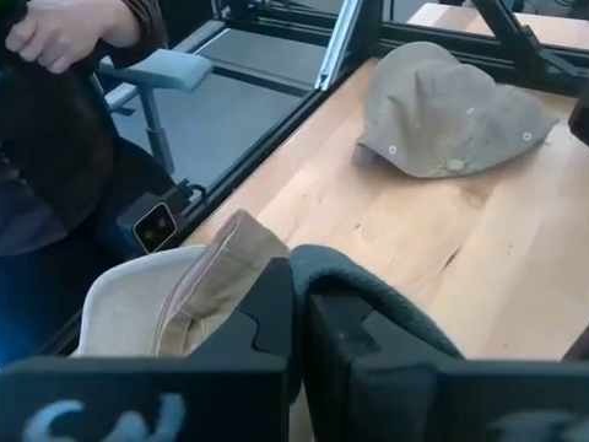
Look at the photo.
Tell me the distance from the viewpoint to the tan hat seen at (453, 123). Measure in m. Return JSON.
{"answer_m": 0.432}
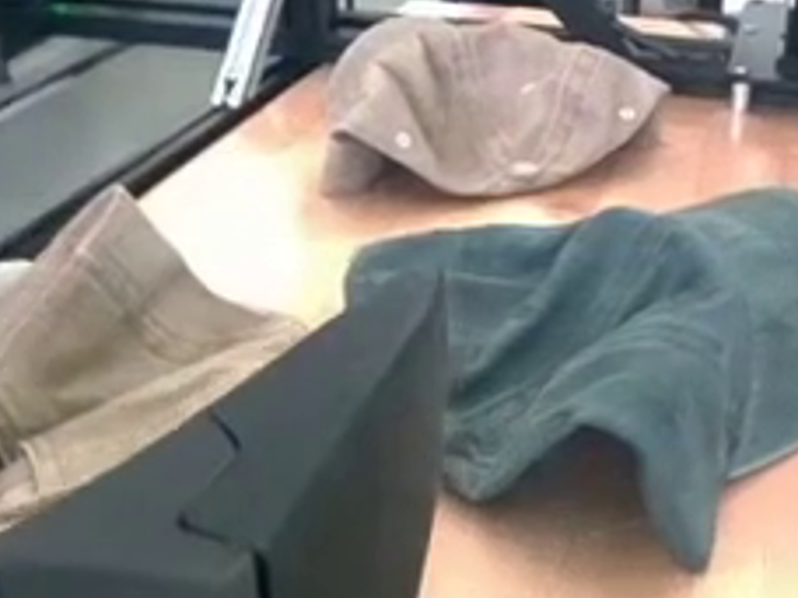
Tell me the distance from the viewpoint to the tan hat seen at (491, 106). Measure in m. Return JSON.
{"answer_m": 0.648}
